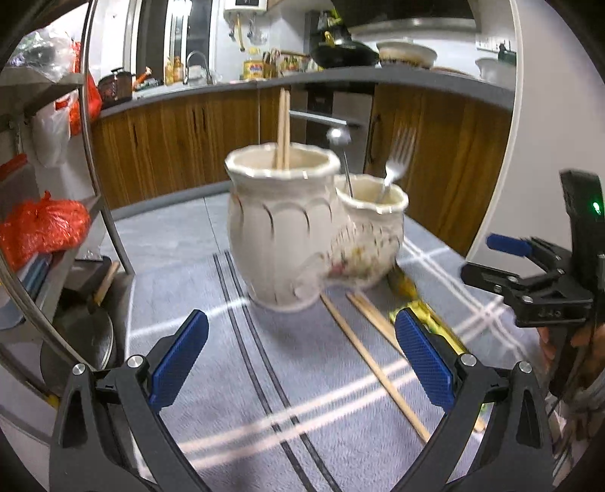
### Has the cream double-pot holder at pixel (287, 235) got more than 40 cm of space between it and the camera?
no

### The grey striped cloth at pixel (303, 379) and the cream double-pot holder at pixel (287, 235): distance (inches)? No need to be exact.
4 in

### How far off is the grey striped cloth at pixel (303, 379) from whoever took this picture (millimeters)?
161 mm

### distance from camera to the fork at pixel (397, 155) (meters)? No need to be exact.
0.23 m

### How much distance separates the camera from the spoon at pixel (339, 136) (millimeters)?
231 mm

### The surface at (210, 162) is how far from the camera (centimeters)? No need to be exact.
143 cm

